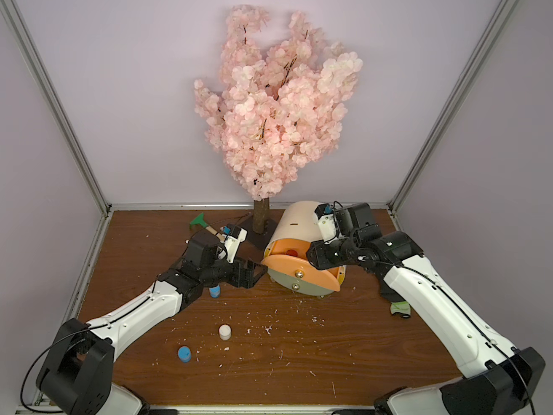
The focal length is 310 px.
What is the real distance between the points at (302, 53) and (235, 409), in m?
0.89
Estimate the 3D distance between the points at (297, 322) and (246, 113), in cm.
62.3
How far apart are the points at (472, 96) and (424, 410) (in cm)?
85.1
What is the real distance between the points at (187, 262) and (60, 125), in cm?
66.5
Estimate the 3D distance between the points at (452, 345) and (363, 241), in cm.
21.0
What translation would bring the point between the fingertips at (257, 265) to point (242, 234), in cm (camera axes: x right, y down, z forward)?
-4.3, -8.2, -6.6
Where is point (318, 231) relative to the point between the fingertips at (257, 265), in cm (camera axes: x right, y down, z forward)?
13.2, -8.9, -10.5
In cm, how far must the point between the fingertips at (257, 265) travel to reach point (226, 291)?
21.2
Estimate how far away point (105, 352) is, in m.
0.43
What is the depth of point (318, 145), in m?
0.70
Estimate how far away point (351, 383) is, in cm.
82.2
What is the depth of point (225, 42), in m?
0.71
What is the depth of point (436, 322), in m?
0.46
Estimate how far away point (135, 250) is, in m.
1.10
